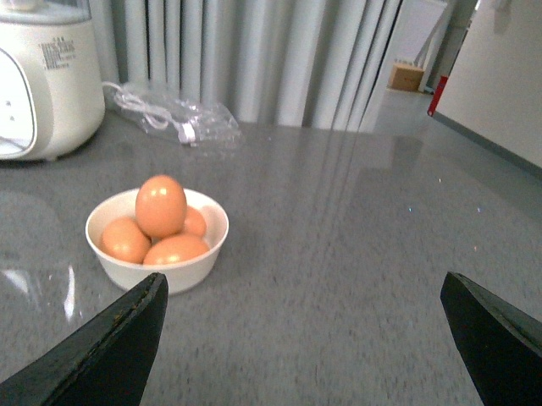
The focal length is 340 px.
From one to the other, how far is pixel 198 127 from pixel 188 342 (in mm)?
384

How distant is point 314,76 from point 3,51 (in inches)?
20.76

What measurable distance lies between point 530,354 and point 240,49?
68.5cm

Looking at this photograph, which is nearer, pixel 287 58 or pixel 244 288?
pixel 244 288

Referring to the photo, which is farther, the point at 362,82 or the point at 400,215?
the point at 362,82

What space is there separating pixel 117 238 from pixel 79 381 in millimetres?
233

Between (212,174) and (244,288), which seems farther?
(212,174)

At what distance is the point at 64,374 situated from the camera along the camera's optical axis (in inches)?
2.45

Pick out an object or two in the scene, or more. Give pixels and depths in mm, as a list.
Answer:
- egg (160, 205): 274 mm
- white bowl (199, 263): 266 mm

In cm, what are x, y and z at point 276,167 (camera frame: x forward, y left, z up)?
(53.9, -0.7, 6.3)

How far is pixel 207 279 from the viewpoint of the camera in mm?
309

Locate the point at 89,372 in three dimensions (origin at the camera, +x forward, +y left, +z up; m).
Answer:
(0.066, 0.036, -0.033)

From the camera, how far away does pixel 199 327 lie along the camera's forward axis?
26.6 centimetres

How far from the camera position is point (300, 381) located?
0.240m

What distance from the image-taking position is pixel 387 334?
0.946 ft

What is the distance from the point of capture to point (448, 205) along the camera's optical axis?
0.518 metres

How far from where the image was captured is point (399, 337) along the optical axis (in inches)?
11.37

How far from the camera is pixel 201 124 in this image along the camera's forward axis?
1.804 feet
